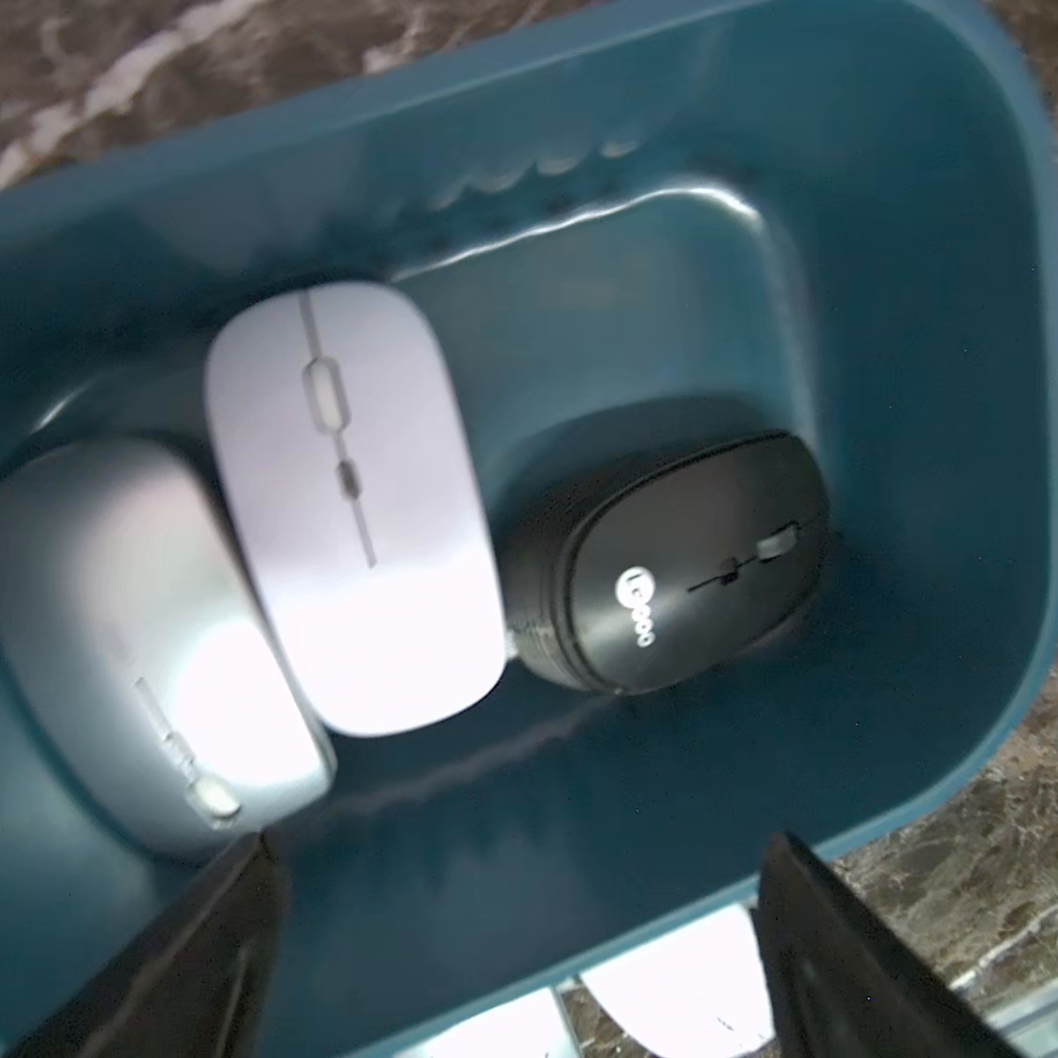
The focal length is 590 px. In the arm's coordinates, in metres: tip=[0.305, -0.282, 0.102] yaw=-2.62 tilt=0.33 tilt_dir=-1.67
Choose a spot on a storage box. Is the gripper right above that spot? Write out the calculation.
Storage box: at (974, 412)
Where the gripper would land: (470, 685)
Offset right in the picture ~ 0.109 m
Offset up in the picture ~ 0.065 m
Picture right, in the arm's axes = (cos(yaw), sin(yaw)) = (cos(-2.62), sin(-2.62)) = (-0.867, -0.498)
Picture up, in the arm's axes = (-sin(yaw), cos(yaw)) = (0.498, -0.867)
Move = offset right * picture right + offset up * picture up = 0.109 * (-0.867, -0.498) + 0.065 * (0.498, -0.867) = (-0.062, -0.111) m
New position = tip + move = (0.305, -0.282) + (-0.062, -0.111) = (0.243, -0.393) m
Distance to move = sqrt((-0.062)**2 + (-0.111)**2) = 0.127 m
Lined up (within 0.02 m)? 0.127 >= 0.02, so no
